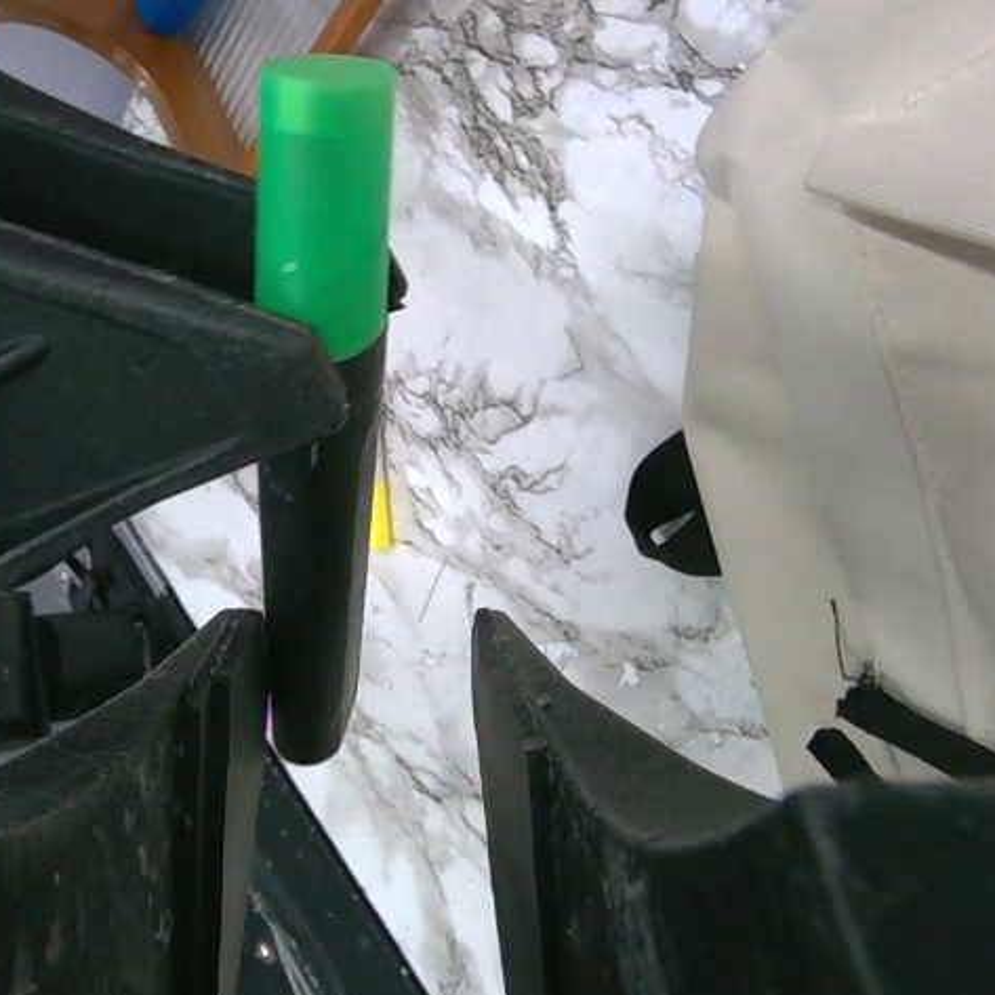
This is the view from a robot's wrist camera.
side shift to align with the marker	left: 0.003 m
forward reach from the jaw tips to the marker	0.013 m
